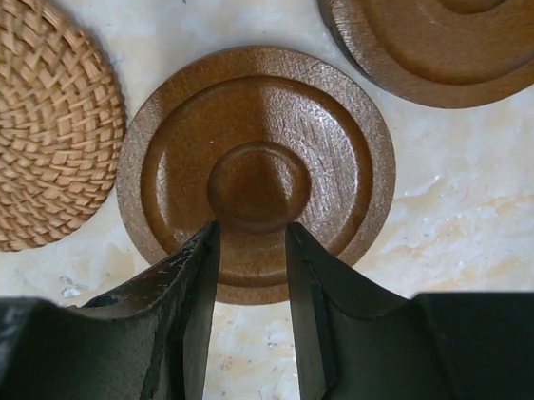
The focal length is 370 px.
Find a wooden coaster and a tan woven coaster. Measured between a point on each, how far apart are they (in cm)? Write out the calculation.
Wooden coaster: at (258, 139), depth ≈ 14.3 cm
Tan woven coaster: at (41, 122), depth ≈ 13.8 cm
Offset across the image ≈ 8.1 cm
Depth offset = 14.3 - 13.8 = 0.5 cm
Straight-line distance = √(offset across the image² + depth offset²) = √(8.1² + 0.5²) = 8.1 cm
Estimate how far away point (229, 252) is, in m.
0.159
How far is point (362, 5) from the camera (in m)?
0.124
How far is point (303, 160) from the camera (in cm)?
14.7
